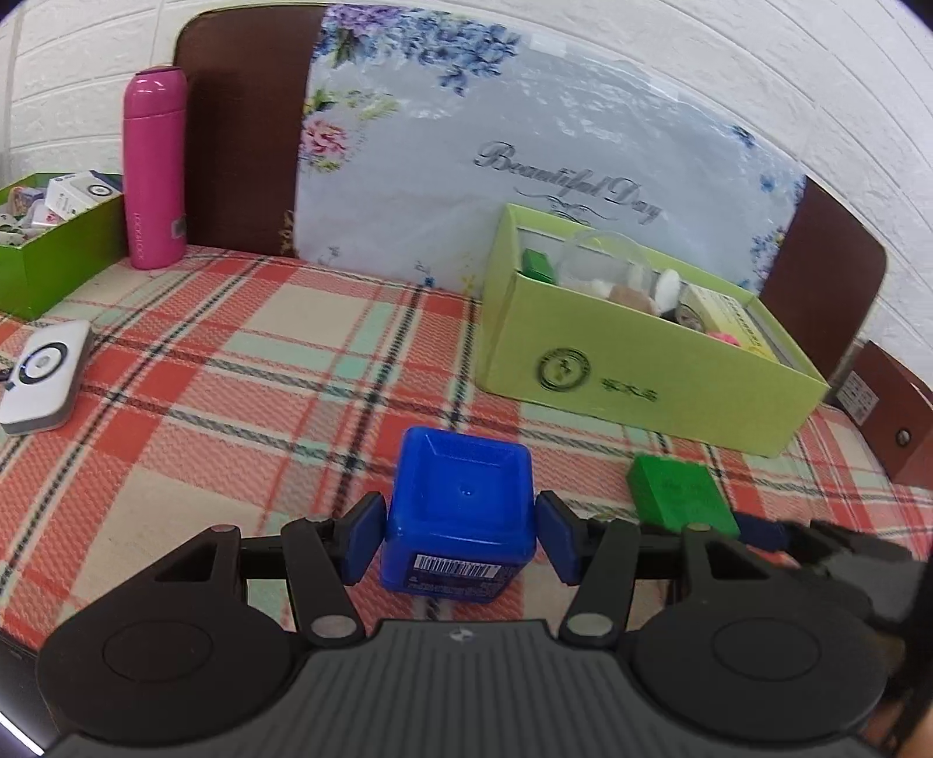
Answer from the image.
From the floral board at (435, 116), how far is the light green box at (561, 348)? 22.6 cm
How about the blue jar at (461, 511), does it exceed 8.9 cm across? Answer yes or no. No
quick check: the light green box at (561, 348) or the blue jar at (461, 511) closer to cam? The blue jar
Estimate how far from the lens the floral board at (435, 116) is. 31.0 cm
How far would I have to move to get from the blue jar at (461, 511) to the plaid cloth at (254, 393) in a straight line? 16.2 cm
